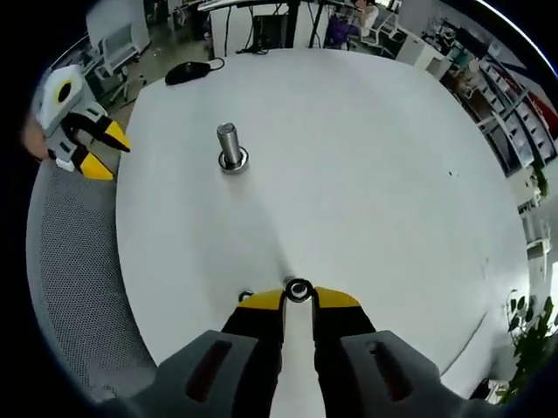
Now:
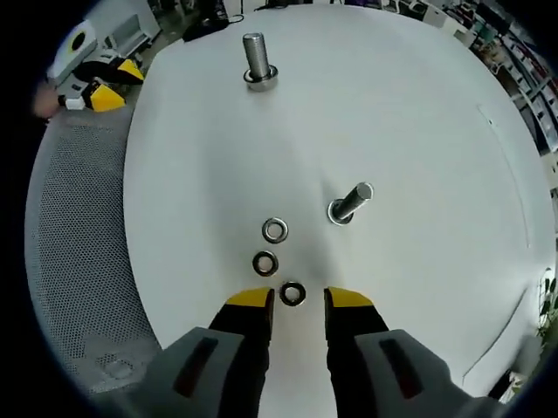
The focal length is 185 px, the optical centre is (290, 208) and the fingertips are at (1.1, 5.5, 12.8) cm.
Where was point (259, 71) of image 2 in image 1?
[232, 158]
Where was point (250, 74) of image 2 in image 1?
[224, 159]
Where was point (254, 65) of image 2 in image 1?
[228, 153]
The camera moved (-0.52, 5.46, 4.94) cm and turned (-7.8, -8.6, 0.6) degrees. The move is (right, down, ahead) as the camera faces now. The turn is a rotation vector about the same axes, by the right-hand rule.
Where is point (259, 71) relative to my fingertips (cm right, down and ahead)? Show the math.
In image 1: (232, 158)
Lens distortion: too large to triangulate
Estimated depth ~ 14.5 cm
Right of the camera ~ -3.0 cm
Down from the camera ~ -13.8 cm
From the fingertips = (right, down, depth) - fingertips = (-3.0, -13.8, 14.5) - (1.1, 5.5, 12.8) = (-4.1, -19.3, 1.7) cm
Would closing now pinch that exact spot? no
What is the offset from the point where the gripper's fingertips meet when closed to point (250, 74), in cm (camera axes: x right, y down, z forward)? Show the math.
In image 1: (224, 159)
Lens distortion: too large to triangulate
Estimated depth ~ 15.2 cm
Right of the camera ~ -4.2 cm
Down from the camera ~ -14.0 cm
From the fingertips = (right, down, depth) - fingertips = (-4.2, -14.0, 15.2) - (1.1, 5.5, 12.8) = (-5.3, -19.5, 2.4) cm
Would closing now pinch that exact spot? no
